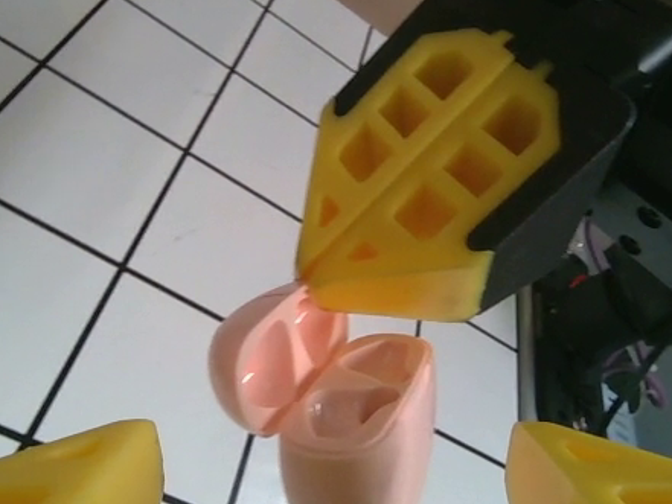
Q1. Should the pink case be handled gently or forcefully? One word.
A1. Gently

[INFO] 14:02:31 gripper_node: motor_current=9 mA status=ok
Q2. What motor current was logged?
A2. 9 mA

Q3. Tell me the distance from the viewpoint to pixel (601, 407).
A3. 49.9 cm

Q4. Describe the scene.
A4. A small, open pink case with molded hollows stands in front of the camera, with a yellow and black gripper touching its lid. The background is a white tiled surface with dark grout lines. Dark equipment and some cables are visible on the right, and yellow finger tips show at the bottom corners.

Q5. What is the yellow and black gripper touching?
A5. The pink case's lid

